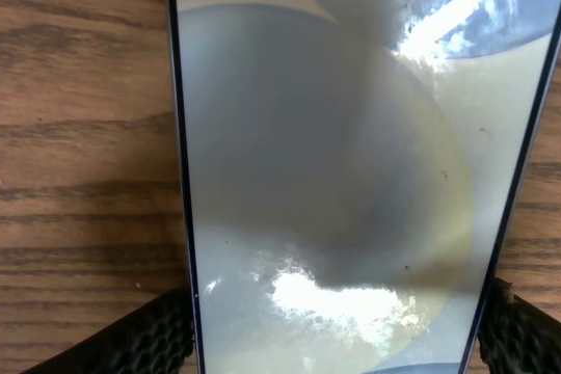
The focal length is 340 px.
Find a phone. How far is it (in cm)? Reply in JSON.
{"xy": [359, 103], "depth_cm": 6.9}
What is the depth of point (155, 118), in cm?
7.9
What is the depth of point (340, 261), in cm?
8.1
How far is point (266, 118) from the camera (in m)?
0.070
